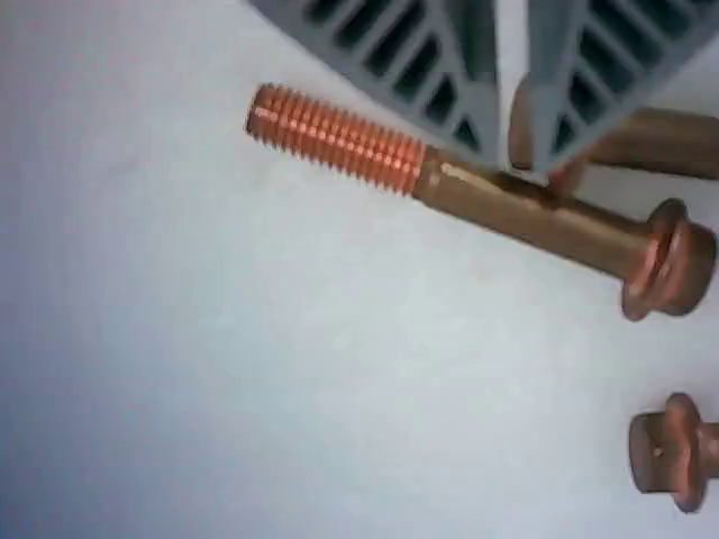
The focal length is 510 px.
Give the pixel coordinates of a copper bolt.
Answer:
(658, 142)

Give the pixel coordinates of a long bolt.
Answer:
[472, 191]

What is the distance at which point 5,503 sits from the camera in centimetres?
16.3
